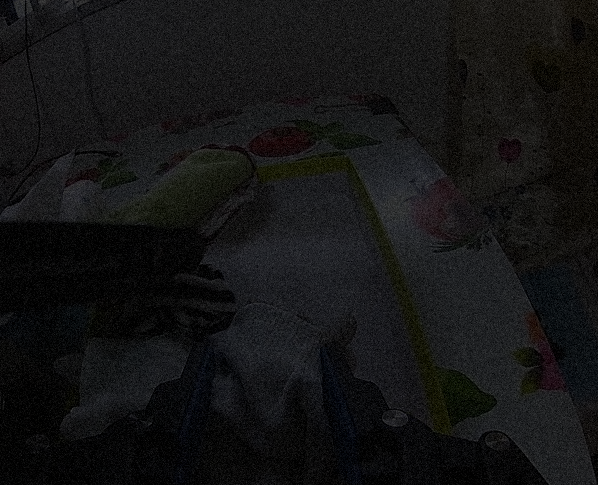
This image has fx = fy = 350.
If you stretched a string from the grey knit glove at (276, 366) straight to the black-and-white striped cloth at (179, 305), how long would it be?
About 0.058 m
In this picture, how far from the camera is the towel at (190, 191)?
About 0.153 m
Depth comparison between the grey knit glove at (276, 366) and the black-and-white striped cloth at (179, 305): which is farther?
The black-and-white striped cloth
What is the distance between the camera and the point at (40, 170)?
About 0.411 m
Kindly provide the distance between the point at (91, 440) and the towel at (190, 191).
About 0.114 m
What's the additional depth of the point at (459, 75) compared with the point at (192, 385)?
About 0.350 m
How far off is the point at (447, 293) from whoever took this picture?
About 0.182 m
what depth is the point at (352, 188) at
About 0.233 m
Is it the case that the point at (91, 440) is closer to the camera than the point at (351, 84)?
Yep
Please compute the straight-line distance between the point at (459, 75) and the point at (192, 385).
About 0.527 m
